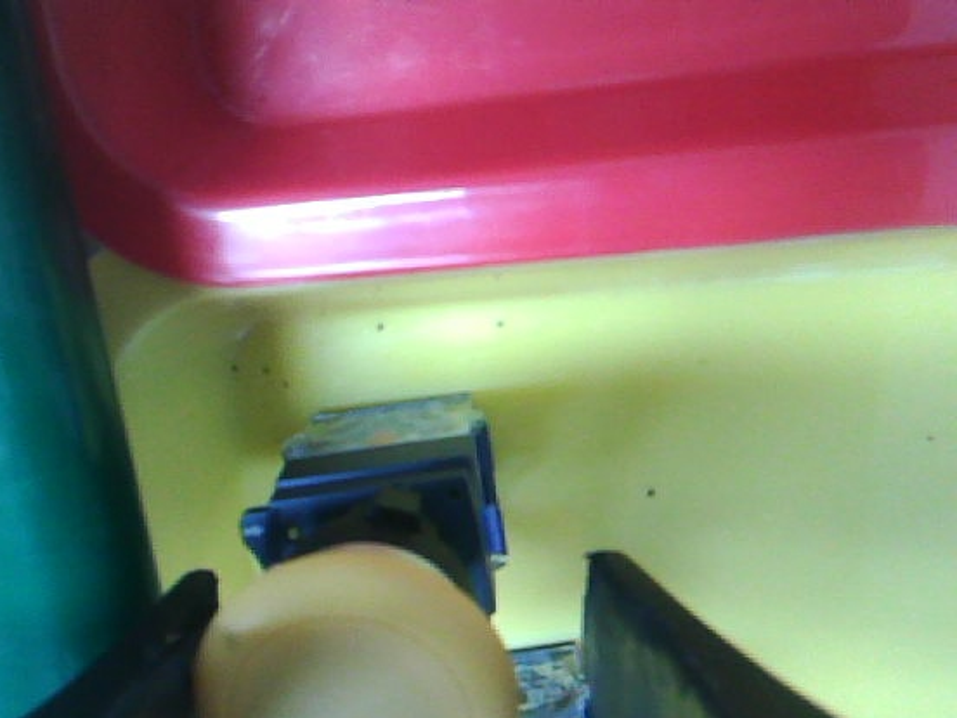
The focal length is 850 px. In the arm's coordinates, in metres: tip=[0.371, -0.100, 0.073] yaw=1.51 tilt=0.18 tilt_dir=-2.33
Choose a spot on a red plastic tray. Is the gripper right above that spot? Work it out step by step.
Red plastic tray: at (253, 139)
Where the gripper would land: (418, 630)
Gap right in the image: about -0.032 m
Gap up in the image: about 0.067 m
Image right, in the arm's axes = (cos(yaw), sin(yaw)) = (cos(1.51), sin(1.51)) = (0.061, 0.998)
Image up, in the arm's axes = (-sin(yaw), cos(yaw)) = (-0.998, 0.061)
Move = gap right * image right + gap up * image up = -0.032 * (0.061, 0.998) + 0.067 * (-0.998, 0.061) = (-0.069, -0.028) m
New position = tip + move = (0.371, -0.100) + (-0.069, -0.028) = (0.302, -0.128) m
Distance to move = sqrt((-0.069)^2 + (-0.028)^2) = 0.074 m
Lined up (within 0.02 m)? 0.074 >= 0.02, so no
